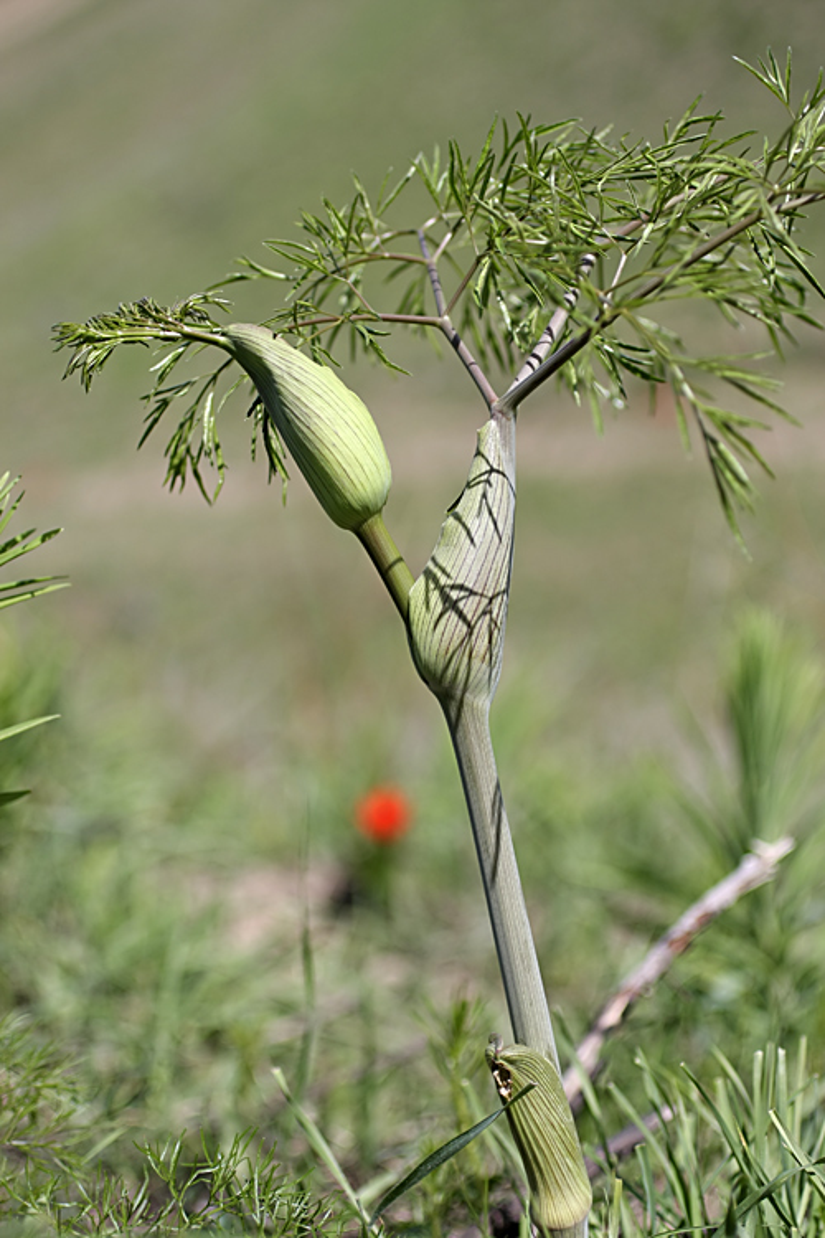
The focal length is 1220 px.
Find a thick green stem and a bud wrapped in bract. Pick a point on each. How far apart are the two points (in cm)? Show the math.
Thick green stem: at (500, 877), depth ≈ 31.5 cm
Bud wrapped in bract: at (467, 578), depth ≈ 30.5 cm
Offset across the image ≈ 7.7 cm
Depth offset = 31.5 - 30.5 = 1.0 cm
Distance = √(offset across the image² + depth offset²) = √(7.7² + 1.0²) = 7.8 cm
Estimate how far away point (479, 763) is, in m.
0.32
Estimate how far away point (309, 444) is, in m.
0.30
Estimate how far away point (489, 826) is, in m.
0.31
